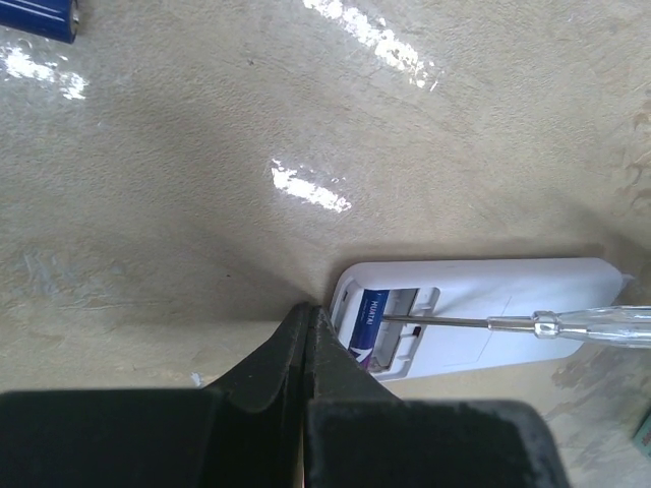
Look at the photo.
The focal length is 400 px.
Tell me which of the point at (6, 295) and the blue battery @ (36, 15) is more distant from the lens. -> the point at (6, 295)
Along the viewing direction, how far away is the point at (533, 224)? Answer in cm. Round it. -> 16 cm
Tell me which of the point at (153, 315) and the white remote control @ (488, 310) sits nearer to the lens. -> the point at (153, 315)
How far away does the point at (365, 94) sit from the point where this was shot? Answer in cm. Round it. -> 11 cm
